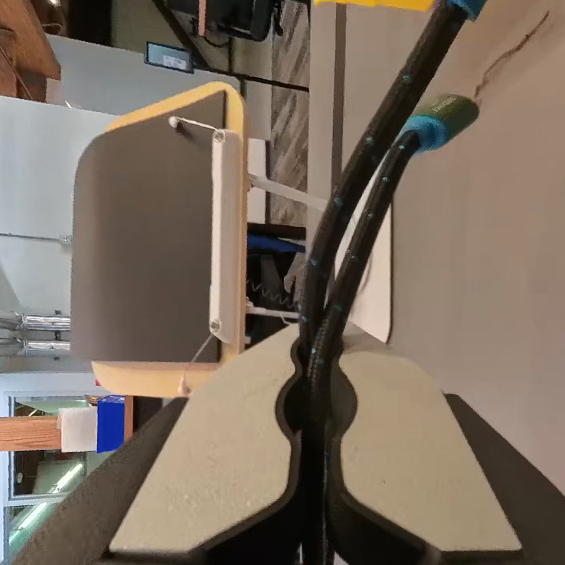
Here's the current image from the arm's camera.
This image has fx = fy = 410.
Work out how far the spot at (256,338) is from the camera's viewpoint. Roughly is fine. Tell me briefly.
Answer: The camera is 214 cm from the spot at (256,338).
How far does the camera sit from the spot at (530,40)? Roughly is fine. Tell me briefly.
Answer: Approximately 28 cm.
Give me the range from the camera to the spot at (534,210). Roughly is fine. Tell me briefly.
Answer: Roughly 26 cm.
What's the z-distance of the spot at (316,70) from the camera? Roughly is fine. Tell me briefly.
Answer: 80 cm, roughly.
Farther one, the spot at (224,96) or the spot at (270,269)? Tell me briefly.
Answer: The spot at (270,269) sits farther back.
How far is the spot at (224,96) from the spot at (534,210)? Roughly is fine. Tell me briefly.
Answer: That's roughly 34 cm.
In this picture, how far from the camera is the spot at (490,171)? Roughly is fine. Tell me briefly.
Answer: Roughly 30 cm from the viewpoint.
